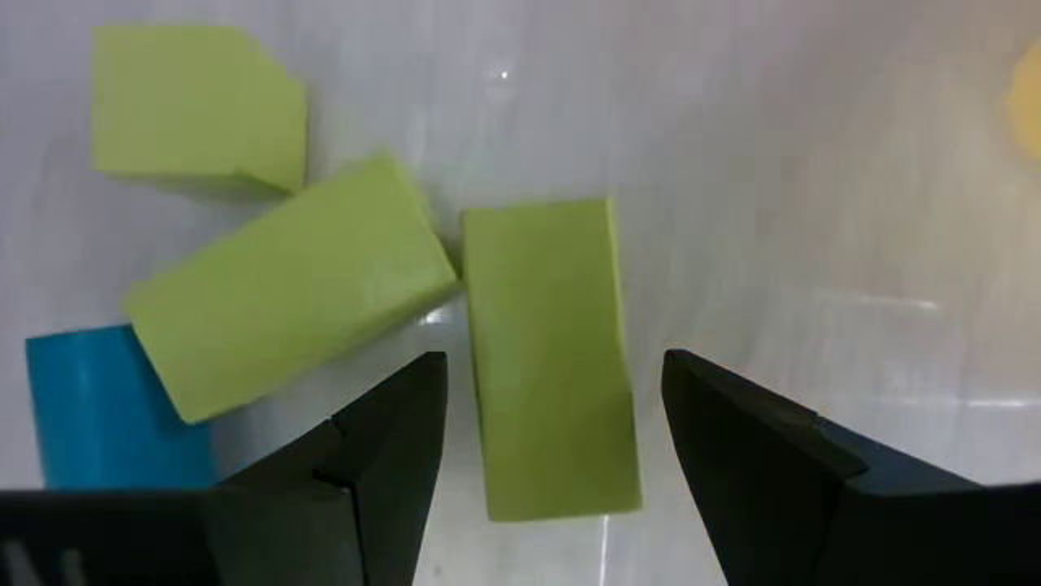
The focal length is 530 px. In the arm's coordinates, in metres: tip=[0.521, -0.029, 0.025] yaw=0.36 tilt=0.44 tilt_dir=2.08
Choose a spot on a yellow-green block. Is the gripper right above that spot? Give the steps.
Yellow-green block: pixel (547, 358)
Where the gripper would land: (568, 380)
Offset right in the picture ≈ -0.005 m
Offset up in the picture ≈ 0.005 m
Picture right, in the arm's axes = (cos(yaw), sin(yaw)) = (cos(0.36), sin(0.36)) = (0.936, 0.352)
Picture up, in the arm's axes = (-sin(yaw), cos(yaw)) = (-0.352, 0.936)
Move = offset right × picture right + offset up × picture up = -0.005 × (0.936, 0.352) + 0.005 × (-0.352, 0.936) = (-0.006, 0.003) m
Goal = tip + move = (0.521, -0.029) + (-0.006, 0.003) = (0.515, -0.026) m
Distance to move = √((-0.006)² + 0.003²) = 0.007 m
Lined up (within 0.02 m)? 0.007 < 0.02, so yes
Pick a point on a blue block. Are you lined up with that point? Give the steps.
Blue block: pixel (106, 406)
Where the gripper would land: (568, 380)
Offset right in the picture ≈ -0.093 m
Offset up in the picture ≈ -0.005 m
Picture right, in the arm's axes = (cos(yaw), sin(yaw)) = (cos(0.36), sin(0.36)) = (0.936, 0.352)
Picture up, in the arm's axes = (-sin(yaw), cos(yaw)) = (-0.352, 0.936)
Move = offset right × picture right + offset up × picture up = -0.093 × (0.936, 0.352) + (-0.005) × (-0.352, 0.936) = (-0.085, -0.037) m
Goal = tip + move = (0.521, -0.029) + (-0.085, -0.037) = (0.436, -0.066) m
Distance to move = √((-0.085)² + (-0.037)²) = 0.093 m
Lined up (within 0.02 m)? 0.093 ≥ 0.02, so no
